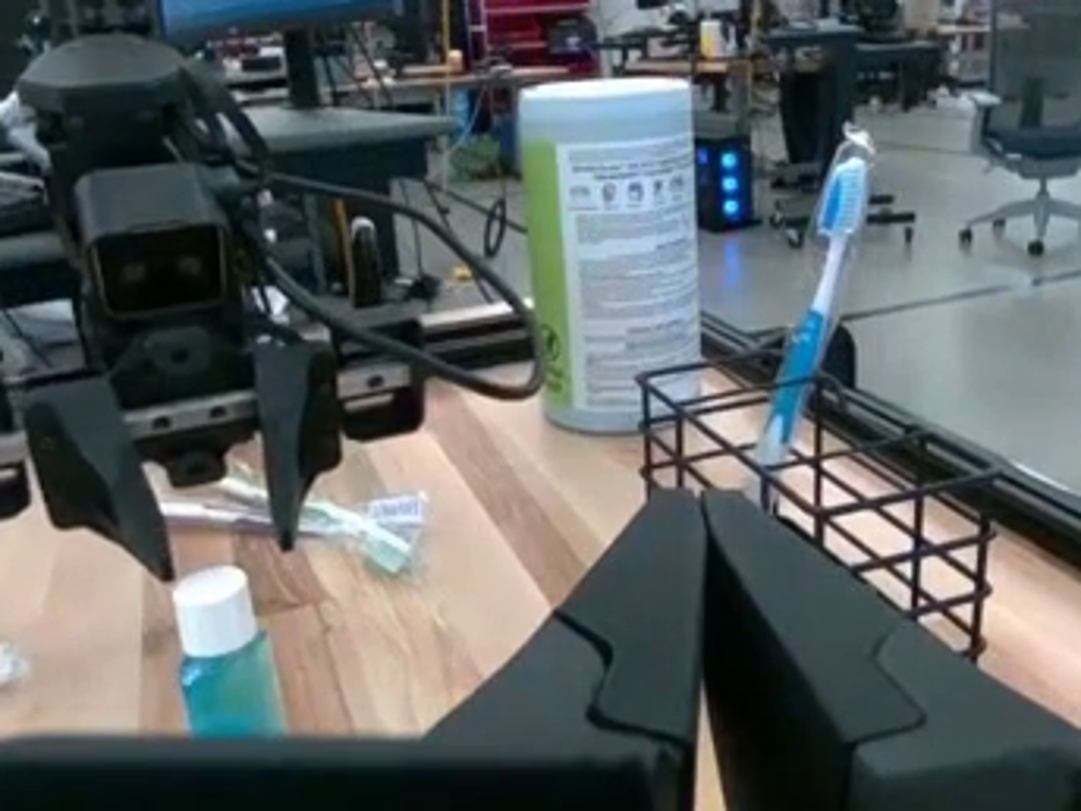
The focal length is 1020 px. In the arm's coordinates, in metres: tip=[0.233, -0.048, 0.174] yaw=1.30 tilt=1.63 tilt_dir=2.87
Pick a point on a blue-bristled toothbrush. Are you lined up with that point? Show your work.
Blue-bristled toothbrush: at (799, 372)
Spot straight below the gripper: below the image
Gap right in the image ≈ 0.067 m
Gap up in the image ≈ 0.322 m
Image right, in the arm's axes = (cos(yaw), sin(yaw)) = (cos(1.30), sin(1.30)) = (0.267, 0.964)
Image up, in the arm's axes = (-sin(yaw), cos(yaw)) = (-0.964, 0.267)
Move = gap right × image right + gap up × image up = 0.067 × (0.267, 0.964) + 0.322 × (-0.964, 0.267) = (-0.293, 0.151) m
Goal = tip + move = (0.233, -0.048) + (-0.293, 0.151) = (-0.060, 0.103) m
Length of the move = √((-0.293)² + 0.151²) = 0.330 m
Lined up (within 0.02 m)? 0.330 ≥ 0.02, so no
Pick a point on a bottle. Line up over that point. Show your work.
Bottle: at (227, 652)
Spot straight below the gripper: below the image
Gap right in the image ≈ -0.126 m
Gap up in the image ≈ 0.153 m
Image right, in the arm's axes = (cos(yaw), sin(yaw)) = (cos(1.30), sin(1.30)) = (0.267, 0.964)
Image up, in the arm's axes = (-sin(yaw), cos(yaw)) = (-0.964, 0.267)
Move = gap right × image right + gap up × image up = -0.126 × (0.267, 0.964) + 0.153 × (-0.964, 0.267) = (-0.181, -0.081) m
Goal = tip + move = (0.233, -0.048) + (-0.181, -0.081) = (0.052, -0.129) m
Length of the move = √((-0.181)² + (-0.081)²) = 0.198 m
Lined up before the move (within 0.02 m)? 0.198 ≥ 0.02, so no
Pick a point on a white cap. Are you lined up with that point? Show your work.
White cap: at (212, 592)
Spot straight below the gripper: below the image
Gap right in the image ≈ -0.130 m
Gap up in the image ≈ 0.159 m
Image right, in the arm's axes = (cos(yaw), sin(yaw)) = (cos(1.30), sin(1.30)) = (0.267, 0.964)
Image up, in the arm's axes = (-sin(yaw), cos(yaw)) = (-0.964, 0.267)
Move = gap right × image right + gap up × image up = -0.130 × (0.267, 0.964) + 0.159 × (-0.964, 0.267) = (-0.188, -0.083) m
Goal = tip + move = (0.233, -0.048) + (-0.188, -0.083) = (0.045, -0.131) m
Length of the move = √((-0.188)² + (-0.083)²) = 0.206 m
Lined up (within 0.02 m)? 0.206 ≥ 0.02, so no
